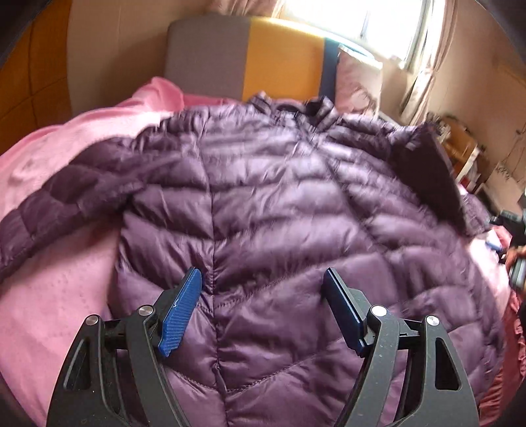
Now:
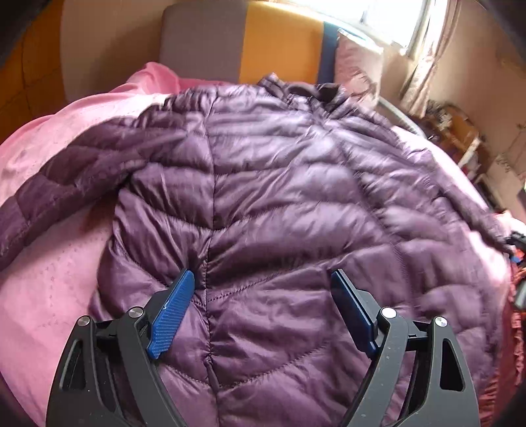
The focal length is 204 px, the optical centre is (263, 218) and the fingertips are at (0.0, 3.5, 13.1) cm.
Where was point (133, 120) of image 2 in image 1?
[131, 141]
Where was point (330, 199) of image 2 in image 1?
[322, 211]
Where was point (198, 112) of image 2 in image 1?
[192, 133]
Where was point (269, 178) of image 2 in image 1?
[262, 193]
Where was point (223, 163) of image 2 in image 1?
[218, 181]
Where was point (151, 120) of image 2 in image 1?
[147, 142]
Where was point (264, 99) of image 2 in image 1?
[253, 117]
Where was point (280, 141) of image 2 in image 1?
[269, 159]
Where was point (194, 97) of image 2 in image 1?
[187, 117]
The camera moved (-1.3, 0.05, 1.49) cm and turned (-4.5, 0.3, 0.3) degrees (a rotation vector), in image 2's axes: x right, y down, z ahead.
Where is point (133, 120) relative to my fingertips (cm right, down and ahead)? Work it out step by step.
In image 1: (131, 141)
Lens distortion: too large to triangulate
Depth: about 19.1 cm
Right of the camera: about -16.1 cm
Down from the camera: about -12.1 cm
From the fingertips = (right, down, depth) - fingertips = (-16.1, -12.1, 19.1) - (0.0, 3.5, 13.1) = (-16.1, -15.6, 6.0) cm
Between the fingers? no
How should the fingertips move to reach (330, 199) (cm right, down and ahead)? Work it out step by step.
In image 1: (322, 211)
Lens distortion: small
Without the rotation = (322, 211) rotated by (4.5, -0.3, -0.3) degrees = (321, 195)
Parallax in x = 321 - 330 = -9 px, too small to triangulate
Depth: about 15.7 cm
Right of the camera = (x - centre x) * depth / focal length = (330 - 263) * 15.7 / 204 = 5.2 cm
Down from the camera = (y - centre y) * depth / focal length = (199 - 218) * 15.7 / 204 = -1.5 cm
From the fingertips = (right, down, depth) - fingertips = (5.2, -1.5, 15.7) - (0.0, 3.5, 13.1) = (5.2, -5.0, 2.6) cm
Between the fingers? no
